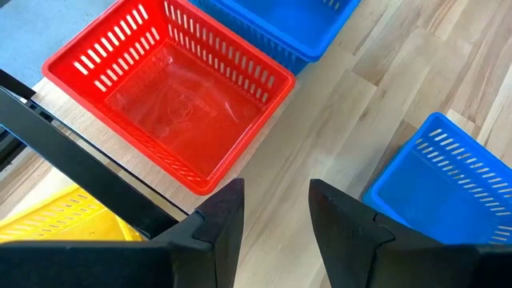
Input: TCP to the red basket near x=173, y=91, side/vertical/depth components?
(a) left: 9.3 centimeters, up: 2.0 centimeters, forward: 15.9 centimeters
(b) right: 9.3 centimeters, up: 2.0 centimeters, forward: 15.9 centimeters
Output: a
